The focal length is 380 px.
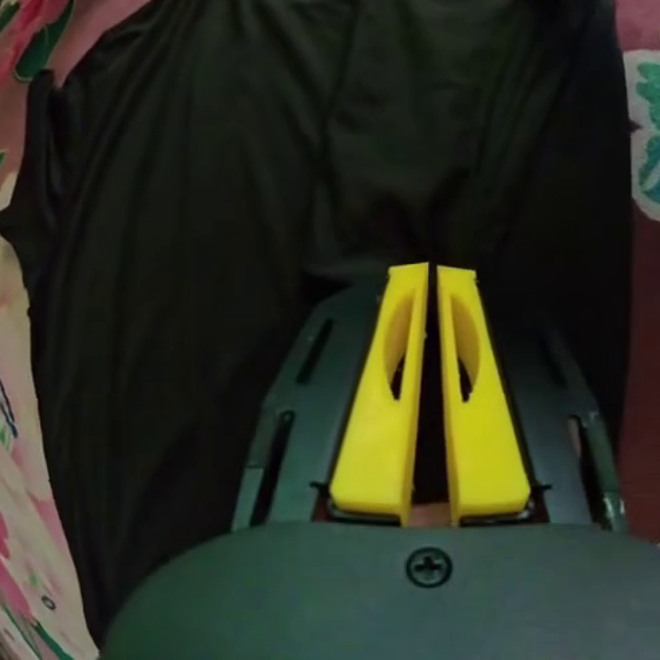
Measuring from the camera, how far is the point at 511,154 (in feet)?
0.453

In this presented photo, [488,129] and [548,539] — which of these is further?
[488,129]

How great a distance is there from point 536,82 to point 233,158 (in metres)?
0.162

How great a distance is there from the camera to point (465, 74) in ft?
0.468

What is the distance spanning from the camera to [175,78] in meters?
0.219

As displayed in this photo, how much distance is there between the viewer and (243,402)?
198 millimetres

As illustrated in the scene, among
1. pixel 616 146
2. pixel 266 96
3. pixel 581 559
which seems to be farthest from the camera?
pixel 266 96

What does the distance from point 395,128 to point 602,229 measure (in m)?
0.105

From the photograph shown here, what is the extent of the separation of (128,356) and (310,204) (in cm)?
15.3

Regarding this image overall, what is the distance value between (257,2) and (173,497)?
31.5 centimetres

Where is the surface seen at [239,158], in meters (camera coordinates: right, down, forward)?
(-0.054, -0.091, 0.195)

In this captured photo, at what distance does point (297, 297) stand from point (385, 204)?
60 millimetres

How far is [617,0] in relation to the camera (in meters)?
0.111

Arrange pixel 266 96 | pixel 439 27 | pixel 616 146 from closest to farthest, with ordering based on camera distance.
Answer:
1. pixel 616 146
2. pixel 439 27
3. pixel 266 96

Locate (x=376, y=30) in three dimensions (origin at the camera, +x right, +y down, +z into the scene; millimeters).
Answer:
(15, -157, 161)

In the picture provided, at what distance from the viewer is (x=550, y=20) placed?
0.122 m

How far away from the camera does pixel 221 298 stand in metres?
0.201

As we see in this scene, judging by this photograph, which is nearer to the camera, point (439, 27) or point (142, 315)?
point (439, 27)

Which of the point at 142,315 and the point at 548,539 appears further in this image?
the point at 142,315

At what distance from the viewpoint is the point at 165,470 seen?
0.739 ft

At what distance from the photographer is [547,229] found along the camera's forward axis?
0.135 m

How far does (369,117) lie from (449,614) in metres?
0.185

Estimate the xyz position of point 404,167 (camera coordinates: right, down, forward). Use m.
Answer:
(0.031, -0.072, 0.156)
